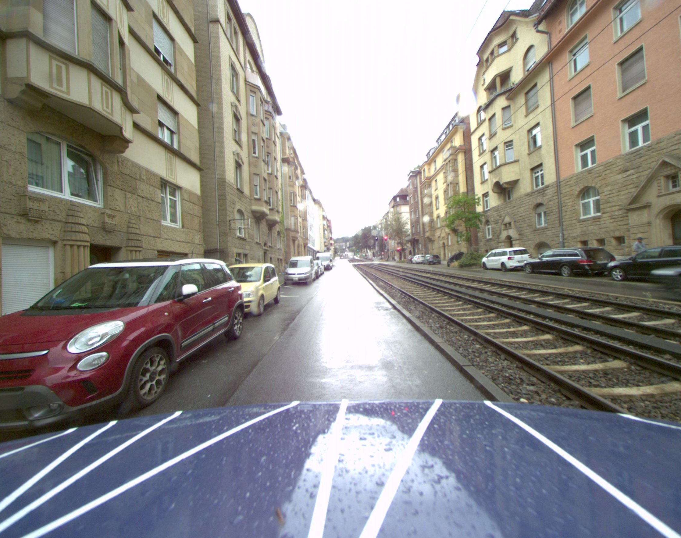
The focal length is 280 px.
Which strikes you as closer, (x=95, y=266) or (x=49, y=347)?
(x=49, y=347)

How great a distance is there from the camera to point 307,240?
47799 millimetres

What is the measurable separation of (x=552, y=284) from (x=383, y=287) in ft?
25.8

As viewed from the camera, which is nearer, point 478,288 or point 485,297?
point 485,297

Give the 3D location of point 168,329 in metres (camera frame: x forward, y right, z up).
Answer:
(3.53, -2.15, -0.76)

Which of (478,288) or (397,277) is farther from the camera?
(397,277)

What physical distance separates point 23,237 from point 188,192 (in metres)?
6.98

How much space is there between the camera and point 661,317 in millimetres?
5907

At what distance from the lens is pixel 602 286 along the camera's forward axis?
11145 mm

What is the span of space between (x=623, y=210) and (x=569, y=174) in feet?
16.1

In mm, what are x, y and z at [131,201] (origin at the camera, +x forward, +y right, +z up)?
(9103, -6799, 2215)

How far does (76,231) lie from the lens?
7038 millimetres

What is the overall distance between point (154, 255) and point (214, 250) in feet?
20.8

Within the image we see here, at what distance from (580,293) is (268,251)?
21.3 metres

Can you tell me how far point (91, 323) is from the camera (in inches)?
122

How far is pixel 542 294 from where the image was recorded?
31.6 ft

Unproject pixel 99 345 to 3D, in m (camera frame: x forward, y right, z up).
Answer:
(2.86, -2.42, -0.76)

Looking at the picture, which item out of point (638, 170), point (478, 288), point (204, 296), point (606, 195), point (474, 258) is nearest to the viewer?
point (204, 296)

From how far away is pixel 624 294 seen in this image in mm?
9283

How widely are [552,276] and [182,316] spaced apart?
1850 centimetres

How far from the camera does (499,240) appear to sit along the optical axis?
94.2 ft

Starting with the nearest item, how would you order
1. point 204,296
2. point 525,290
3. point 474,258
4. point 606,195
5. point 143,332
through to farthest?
point 143,332
point 204,296
point 525,290
point 606,195
point 474,258

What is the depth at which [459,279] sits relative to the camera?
16634mm
